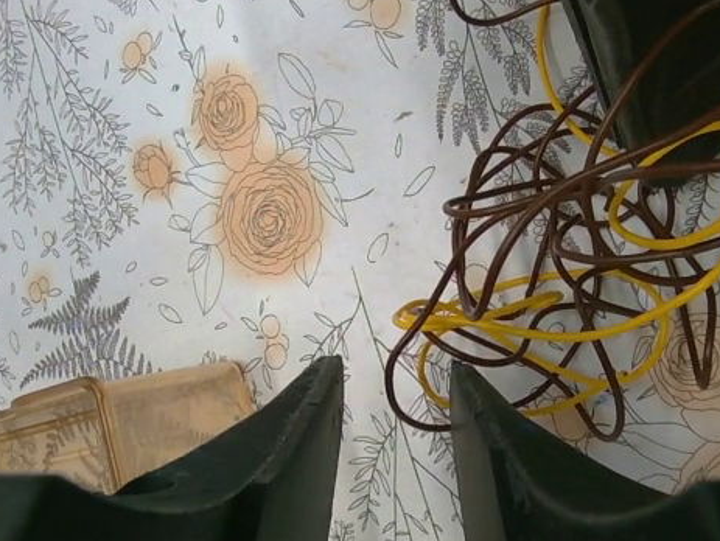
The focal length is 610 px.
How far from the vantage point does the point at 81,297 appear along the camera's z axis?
258mm

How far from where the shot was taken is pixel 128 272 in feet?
0.81

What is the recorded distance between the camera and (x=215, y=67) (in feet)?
0.74

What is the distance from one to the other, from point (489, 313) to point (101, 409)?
10.8 cm

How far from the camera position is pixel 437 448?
7.39 inches

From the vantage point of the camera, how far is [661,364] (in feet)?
0.52

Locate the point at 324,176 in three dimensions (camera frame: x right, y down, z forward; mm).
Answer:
(-11, -31, 205)

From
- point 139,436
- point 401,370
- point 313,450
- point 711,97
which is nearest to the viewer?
point 313,450

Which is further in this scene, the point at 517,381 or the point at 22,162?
the point at 22,162

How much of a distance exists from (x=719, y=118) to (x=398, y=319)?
106 mm

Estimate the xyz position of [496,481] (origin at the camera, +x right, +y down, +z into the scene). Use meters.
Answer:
(0.018, 0.027, 0.076)

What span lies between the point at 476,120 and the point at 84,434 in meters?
0.20

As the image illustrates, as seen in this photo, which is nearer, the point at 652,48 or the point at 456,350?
the point at 652,48

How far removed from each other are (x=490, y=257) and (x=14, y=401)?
145 mm

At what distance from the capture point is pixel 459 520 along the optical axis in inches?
3.16

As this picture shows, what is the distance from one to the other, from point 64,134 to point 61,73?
0.03 meters

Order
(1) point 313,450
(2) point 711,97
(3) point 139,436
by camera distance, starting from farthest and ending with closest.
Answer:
(3) point 139,436, (2) point 711,97, (1) point 313,450

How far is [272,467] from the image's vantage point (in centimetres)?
8.1

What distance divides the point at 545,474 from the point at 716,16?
0.273 ft

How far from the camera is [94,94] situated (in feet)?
0.83

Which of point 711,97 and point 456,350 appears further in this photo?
point 456,350

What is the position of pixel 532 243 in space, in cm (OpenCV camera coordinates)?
(5.0, -0.8, 17.4)

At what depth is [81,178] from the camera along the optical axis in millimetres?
257
